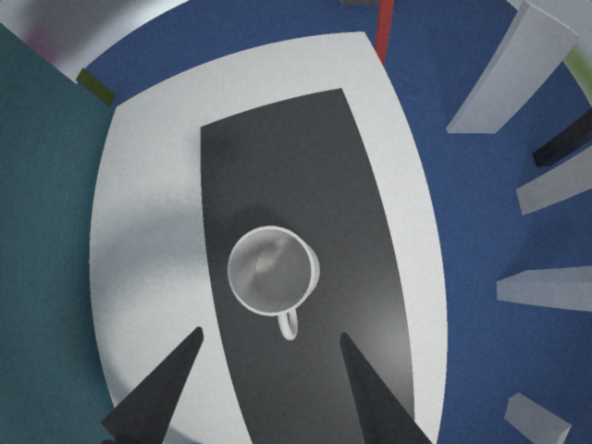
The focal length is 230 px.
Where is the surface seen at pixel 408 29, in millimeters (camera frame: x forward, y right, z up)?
(1486, 1093, 1875)

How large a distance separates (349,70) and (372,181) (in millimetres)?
227

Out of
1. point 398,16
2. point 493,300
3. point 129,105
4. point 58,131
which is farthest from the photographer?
point 398,16

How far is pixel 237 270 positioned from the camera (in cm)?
24.2

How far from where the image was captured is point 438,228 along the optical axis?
1152 mm

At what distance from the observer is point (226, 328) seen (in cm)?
29.9

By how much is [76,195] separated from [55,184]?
0.070 metres

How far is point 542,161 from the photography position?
38.83 inches

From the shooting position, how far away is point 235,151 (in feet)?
1.155

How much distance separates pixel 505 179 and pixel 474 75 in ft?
3.334

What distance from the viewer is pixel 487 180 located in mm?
1140

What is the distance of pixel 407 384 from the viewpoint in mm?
242

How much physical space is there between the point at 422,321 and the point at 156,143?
21.97 inches

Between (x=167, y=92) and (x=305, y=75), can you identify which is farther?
(x=167, y=92)

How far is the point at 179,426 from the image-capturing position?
0.273 m

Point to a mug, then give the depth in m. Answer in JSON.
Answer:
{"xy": [273, 274], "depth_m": 0.300}

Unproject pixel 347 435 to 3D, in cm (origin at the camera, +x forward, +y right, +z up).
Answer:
(23.7, 7.8, -32.4)

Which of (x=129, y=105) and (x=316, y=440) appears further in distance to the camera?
(x=129, y=105)
